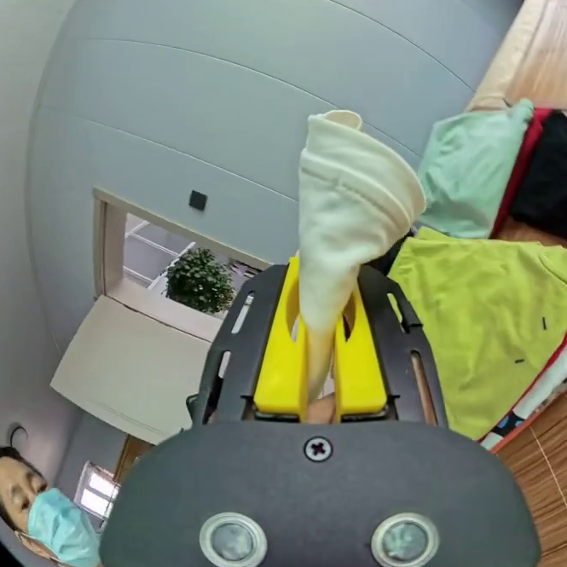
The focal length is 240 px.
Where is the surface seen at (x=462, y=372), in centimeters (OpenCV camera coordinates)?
(25.0, 13.4, 26.3)

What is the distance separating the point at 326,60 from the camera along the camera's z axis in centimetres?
84.6

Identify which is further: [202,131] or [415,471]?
[202,131]

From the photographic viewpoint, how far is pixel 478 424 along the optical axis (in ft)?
0.695

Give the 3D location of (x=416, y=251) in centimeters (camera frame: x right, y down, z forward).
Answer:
(27.2, -6.6, 43.3)

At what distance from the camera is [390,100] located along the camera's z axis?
910 millimetres

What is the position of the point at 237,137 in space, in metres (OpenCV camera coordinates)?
(-0.269, -0.759, 1.112)

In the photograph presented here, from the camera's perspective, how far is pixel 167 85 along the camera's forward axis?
95.3 centimetres

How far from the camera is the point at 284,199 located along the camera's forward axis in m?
1.288

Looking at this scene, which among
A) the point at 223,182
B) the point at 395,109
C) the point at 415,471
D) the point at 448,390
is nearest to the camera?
the point at 415,471

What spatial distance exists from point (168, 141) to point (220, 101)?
0.371m

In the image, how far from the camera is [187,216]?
137.8 centimetres

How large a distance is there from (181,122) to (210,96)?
21.2 cm

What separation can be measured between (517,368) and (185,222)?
1.583m

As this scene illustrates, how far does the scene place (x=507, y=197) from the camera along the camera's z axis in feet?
1.041

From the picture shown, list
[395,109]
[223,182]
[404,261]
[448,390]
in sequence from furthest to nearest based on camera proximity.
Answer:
1. [223,182]
2. [395,109]
3. [404,261]
4. [448,390]

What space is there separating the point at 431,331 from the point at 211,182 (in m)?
1.309

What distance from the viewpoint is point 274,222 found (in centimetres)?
137.5

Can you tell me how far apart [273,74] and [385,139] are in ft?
2.232

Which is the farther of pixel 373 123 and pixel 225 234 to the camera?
pixel 225 234

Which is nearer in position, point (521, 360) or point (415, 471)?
point (415, 471)

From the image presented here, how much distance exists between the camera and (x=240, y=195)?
1298mm

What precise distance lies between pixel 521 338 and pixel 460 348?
0.095 metres
